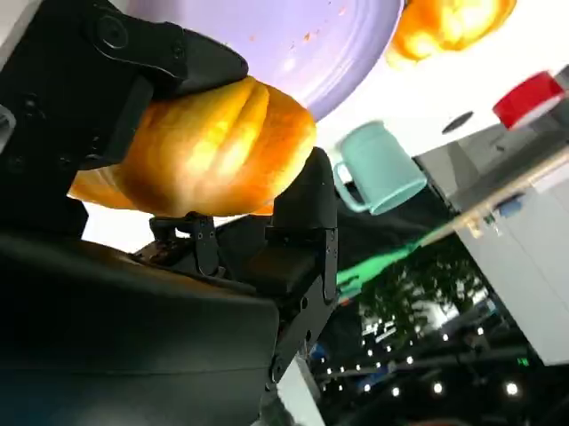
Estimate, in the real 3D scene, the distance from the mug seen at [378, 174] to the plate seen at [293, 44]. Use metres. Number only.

0.20

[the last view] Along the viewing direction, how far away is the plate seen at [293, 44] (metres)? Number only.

0.24

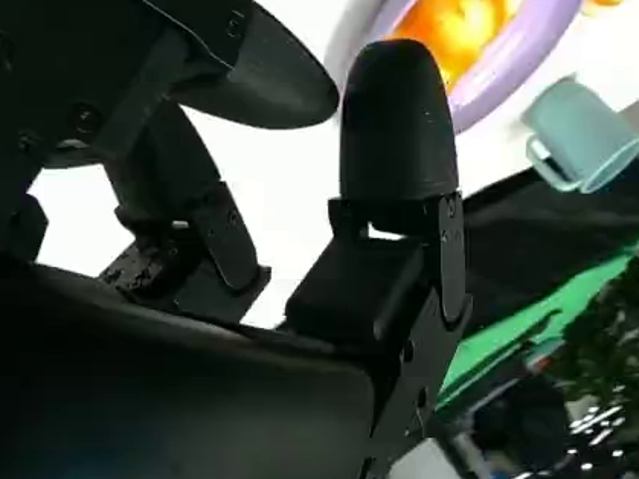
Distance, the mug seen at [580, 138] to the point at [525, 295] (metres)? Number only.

0.51

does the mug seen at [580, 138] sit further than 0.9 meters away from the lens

No.

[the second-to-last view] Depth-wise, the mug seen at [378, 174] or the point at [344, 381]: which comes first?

mug seen at [378, 174]

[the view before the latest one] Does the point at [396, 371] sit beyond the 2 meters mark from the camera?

Yes.

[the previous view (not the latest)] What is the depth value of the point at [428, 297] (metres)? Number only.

3.84

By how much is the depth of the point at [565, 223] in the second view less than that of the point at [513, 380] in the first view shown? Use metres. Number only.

3.11

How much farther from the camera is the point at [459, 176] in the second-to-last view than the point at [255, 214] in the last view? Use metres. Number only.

1.62

